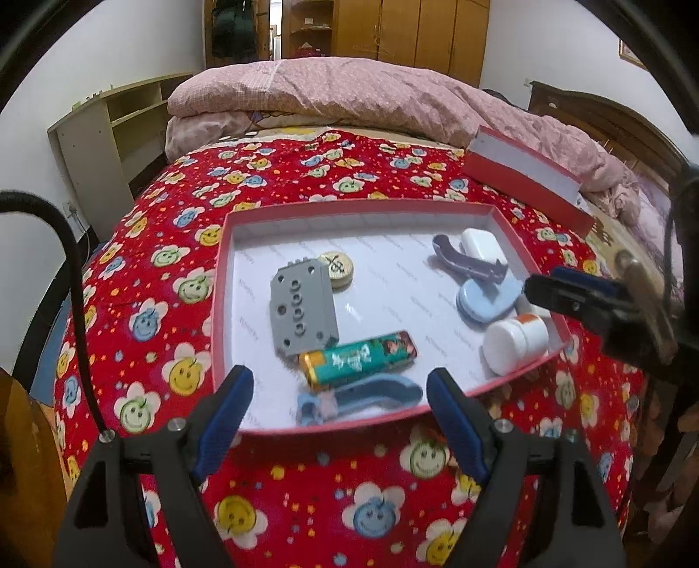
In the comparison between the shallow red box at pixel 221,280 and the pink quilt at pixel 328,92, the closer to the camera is the shallow red box.
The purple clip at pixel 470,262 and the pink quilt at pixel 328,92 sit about 0.611 m from each other.
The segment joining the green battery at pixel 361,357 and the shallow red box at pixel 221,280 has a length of 0.110 m.
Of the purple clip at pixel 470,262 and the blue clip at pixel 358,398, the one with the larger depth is the purple clip.
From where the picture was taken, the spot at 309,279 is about 0.178 m away.
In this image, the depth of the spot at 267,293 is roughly 0.201 m.
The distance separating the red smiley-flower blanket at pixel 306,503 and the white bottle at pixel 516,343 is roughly 0.172 m.
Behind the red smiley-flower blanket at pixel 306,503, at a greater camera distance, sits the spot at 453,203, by 0.116 m.
